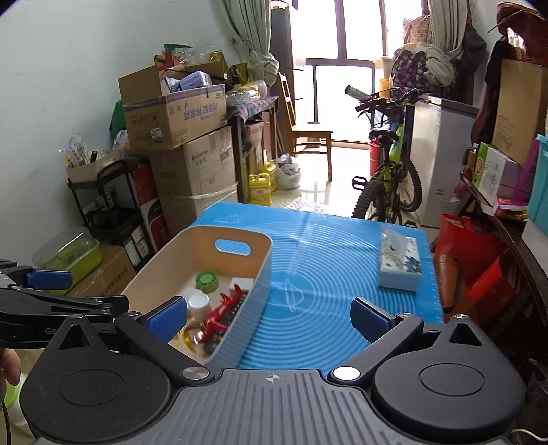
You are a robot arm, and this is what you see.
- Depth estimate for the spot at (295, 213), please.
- 0.77 m
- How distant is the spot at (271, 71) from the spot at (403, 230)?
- 1.59 m
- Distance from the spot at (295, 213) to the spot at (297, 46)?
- 2.32 m
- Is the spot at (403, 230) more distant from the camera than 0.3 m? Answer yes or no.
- yes
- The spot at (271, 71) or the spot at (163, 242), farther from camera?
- the spot at (271, 71)
